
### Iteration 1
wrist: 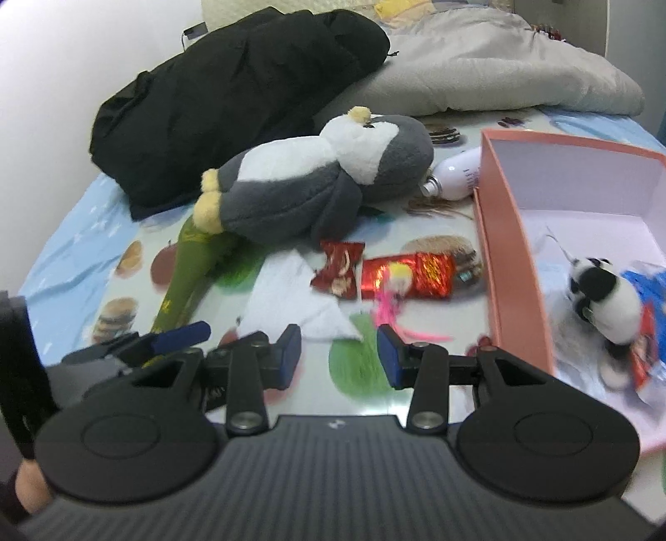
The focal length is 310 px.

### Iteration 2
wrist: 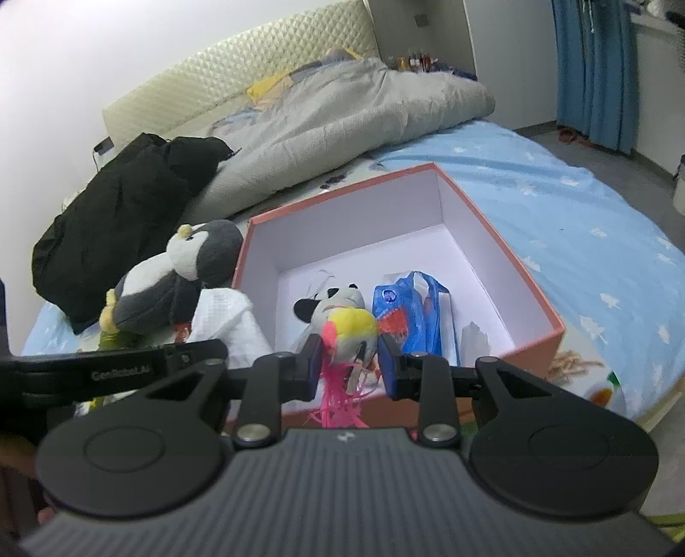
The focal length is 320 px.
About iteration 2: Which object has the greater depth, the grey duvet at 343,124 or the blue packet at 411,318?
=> grey duvet
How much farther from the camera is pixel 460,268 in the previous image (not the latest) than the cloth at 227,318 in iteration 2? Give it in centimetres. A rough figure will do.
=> 12
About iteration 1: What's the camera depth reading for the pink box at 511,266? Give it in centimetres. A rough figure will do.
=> 22
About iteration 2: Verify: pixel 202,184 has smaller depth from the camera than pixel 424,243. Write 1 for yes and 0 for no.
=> 0
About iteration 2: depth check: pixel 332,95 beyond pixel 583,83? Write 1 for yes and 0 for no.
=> 0
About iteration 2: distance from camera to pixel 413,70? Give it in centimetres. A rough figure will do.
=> 167
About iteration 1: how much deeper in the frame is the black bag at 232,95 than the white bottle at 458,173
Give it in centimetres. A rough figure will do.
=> 10
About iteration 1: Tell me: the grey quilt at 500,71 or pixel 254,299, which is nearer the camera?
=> pixel 254,299
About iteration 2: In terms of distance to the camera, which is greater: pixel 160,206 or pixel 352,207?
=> pixel 160,206
